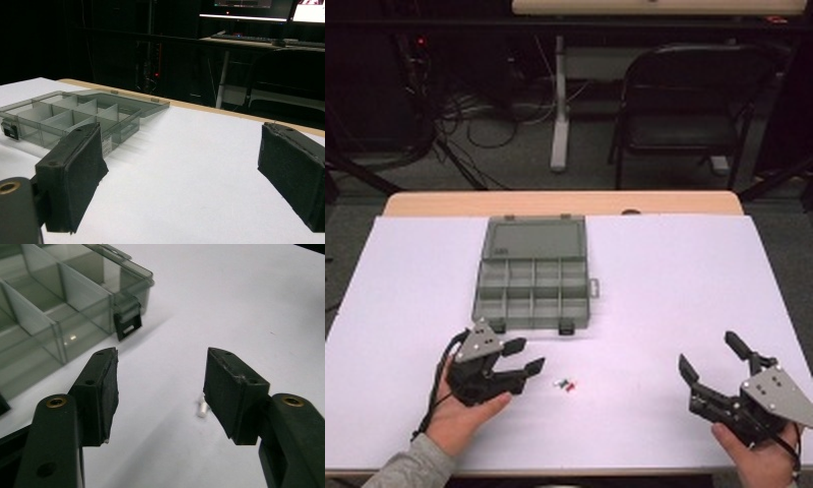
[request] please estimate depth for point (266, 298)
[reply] 27.6 centimetres
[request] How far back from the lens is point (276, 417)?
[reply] 7.1 centimetres
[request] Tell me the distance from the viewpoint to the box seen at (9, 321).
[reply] 17.3 centimetres
